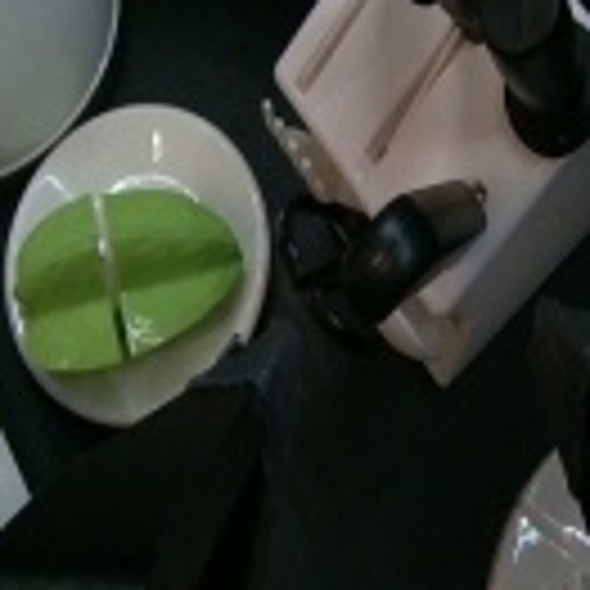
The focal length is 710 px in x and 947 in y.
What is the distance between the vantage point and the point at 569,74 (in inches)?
4.79

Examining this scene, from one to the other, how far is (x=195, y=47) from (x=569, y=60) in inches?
8.46

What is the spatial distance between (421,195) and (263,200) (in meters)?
0.155

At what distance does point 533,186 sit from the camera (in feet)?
0.514

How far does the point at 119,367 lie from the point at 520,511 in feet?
0.466

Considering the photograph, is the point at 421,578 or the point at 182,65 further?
the point at 182,65

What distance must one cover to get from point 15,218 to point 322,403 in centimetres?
12.7

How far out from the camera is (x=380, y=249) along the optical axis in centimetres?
12.7

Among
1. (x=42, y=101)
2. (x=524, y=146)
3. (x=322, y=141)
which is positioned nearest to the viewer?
(x=524, y=146)

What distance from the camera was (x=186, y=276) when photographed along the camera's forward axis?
25.2cm

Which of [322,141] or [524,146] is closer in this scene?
[524,146]

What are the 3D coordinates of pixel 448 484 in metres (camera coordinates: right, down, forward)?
(0.056, 0.052, 0.255)

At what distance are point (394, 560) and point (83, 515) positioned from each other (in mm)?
183

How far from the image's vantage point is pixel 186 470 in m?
0.092

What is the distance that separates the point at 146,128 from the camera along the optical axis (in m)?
0.289

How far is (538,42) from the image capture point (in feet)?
0.347

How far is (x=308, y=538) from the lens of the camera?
25.4 cm

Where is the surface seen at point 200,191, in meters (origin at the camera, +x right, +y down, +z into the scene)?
(-0.036, -0.030, 0.281)

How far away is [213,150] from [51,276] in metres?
0.073

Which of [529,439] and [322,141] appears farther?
[529,439]

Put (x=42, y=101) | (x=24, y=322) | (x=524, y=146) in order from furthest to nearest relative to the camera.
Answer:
(x=42, y=101), (x=24, y=322), (x=524, y=146)

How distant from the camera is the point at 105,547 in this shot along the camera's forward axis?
0.079 m

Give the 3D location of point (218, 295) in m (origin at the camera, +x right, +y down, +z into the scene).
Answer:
(-0.026, 0.000, 0.255)
